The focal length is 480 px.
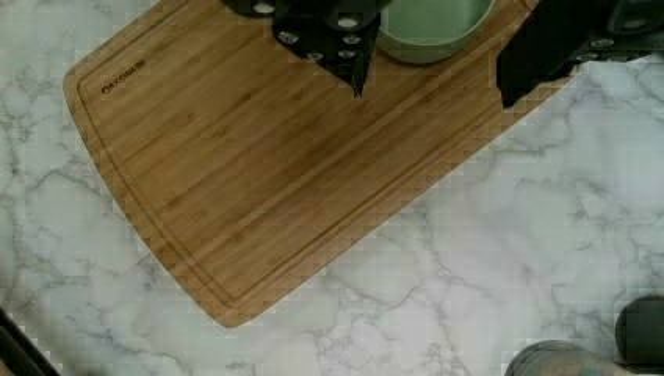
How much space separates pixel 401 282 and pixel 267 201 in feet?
0.462

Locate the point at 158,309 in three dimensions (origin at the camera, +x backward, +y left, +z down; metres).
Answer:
(-0.440, 0.164, 0.115)

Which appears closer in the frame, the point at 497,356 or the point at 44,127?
the point at 497,356

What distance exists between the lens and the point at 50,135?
0.471m

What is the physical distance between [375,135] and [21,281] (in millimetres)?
357

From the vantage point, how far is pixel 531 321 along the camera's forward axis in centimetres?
42.2

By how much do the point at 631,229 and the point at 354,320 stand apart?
25.8cm

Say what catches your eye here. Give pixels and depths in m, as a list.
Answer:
- cutting board [259,157]: 0.440 m
- green bowl [433,27]: 0.425 m

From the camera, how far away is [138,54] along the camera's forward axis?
1.524ft

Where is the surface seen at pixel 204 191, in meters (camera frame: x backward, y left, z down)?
(-0.437, 0.122, 0.008)

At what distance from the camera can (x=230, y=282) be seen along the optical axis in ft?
1.390

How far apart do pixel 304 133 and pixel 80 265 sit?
242mm

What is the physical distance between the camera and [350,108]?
442 mm

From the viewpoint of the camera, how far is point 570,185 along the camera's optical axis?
437 mm

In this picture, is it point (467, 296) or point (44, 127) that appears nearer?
point (467, 296)

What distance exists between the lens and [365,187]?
43.3 centimetres

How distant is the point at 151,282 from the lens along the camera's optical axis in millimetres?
444
